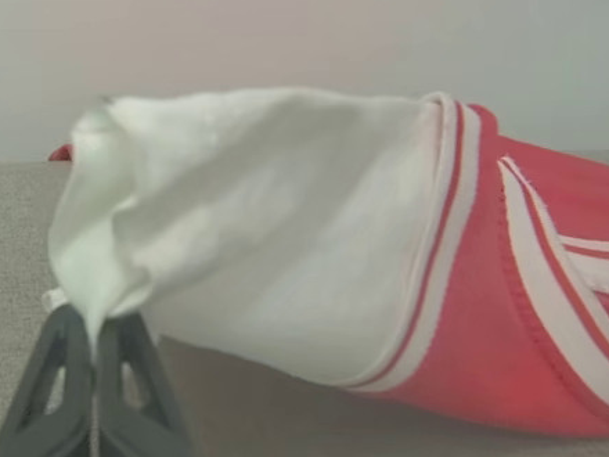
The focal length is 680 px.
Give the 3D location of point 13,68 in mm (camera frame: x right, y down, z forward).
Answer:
(-230, -131, 513)

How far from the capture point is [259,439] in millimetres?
228

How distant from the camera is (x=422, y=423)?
25.4 cm

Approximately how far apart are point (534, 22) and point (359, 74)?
6.77 inches

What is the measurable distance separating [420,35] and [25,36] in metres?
0.345

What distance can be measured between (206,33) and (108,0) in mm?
87

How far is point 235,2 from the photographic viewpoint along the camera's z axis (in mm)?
565

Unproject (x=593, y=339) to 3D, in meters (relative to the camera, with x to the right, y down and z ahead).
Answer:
(0.091, 0.037, 0.246)

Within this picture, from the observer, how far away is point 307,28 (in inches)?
23.75

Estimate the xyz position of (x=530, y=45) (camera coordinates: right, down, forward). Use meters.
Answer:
(0.202, -0.169, 0.706)

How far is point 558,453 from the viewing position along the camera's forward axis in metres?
0.256

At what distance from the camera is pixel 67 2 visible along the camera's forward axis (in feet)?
1.667

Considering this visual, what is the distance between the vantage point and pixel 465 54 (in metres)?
0.683

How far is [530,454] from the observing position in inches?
9.95

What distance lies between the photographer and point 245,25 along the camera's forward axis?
0.579 meters
